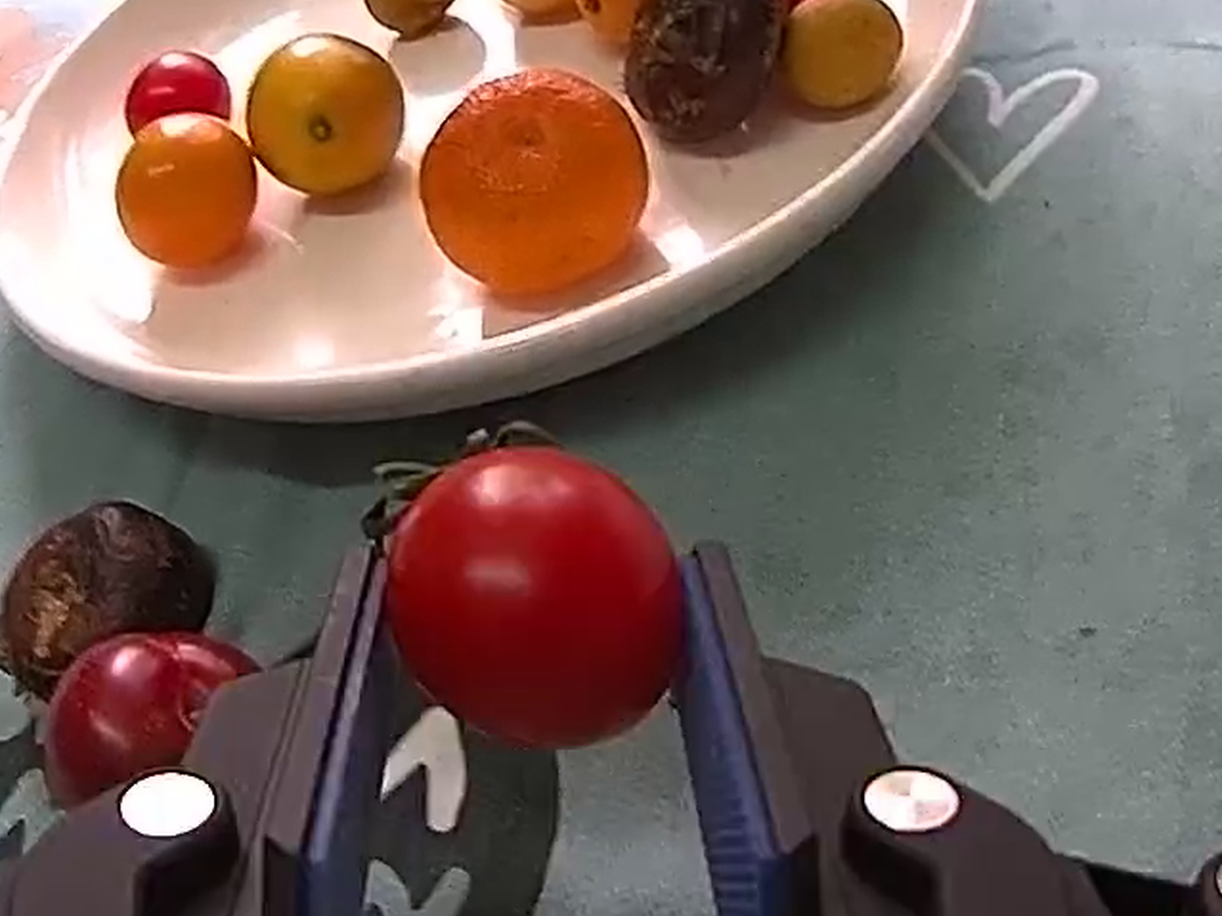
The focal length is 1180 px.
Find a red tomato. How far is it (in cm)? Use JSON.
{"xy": [534, 597], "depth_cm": 10.4}
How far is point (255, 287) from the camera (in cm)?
26.7
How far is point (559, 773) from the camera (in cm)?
16.8
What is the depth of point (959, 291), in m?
0.21
